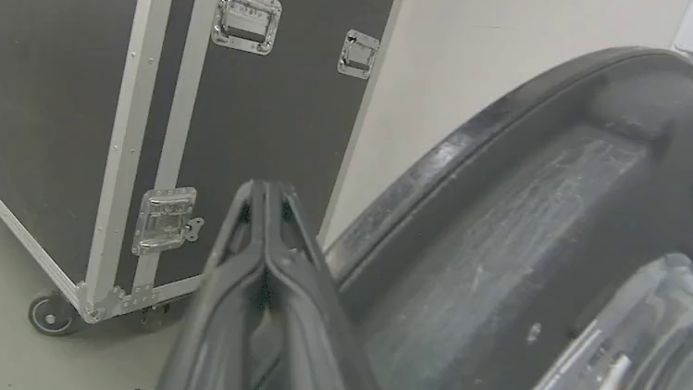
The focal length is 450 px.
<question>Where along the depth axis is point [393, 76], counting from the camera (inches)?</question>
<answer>Somewhere near 51.9 inches.</answer>
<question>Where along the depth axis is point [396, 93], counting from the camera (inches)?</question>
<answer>Somewhere near 52.0 inches.</answer>
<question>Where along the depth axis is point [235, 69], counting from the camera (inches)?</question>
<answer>Somewhere near 31.9 inches.</answer>
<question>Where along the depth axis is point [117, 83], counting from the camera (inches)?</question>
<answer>Somewhere near 26.8 inches.</answer>
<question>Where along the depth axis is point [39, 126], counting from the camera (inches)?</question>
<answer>Somewhere near 32.5 inches.</answer>
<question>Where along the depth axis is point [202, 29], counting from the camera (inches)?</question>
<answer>Somewhere near 28.3 inches.</answer>
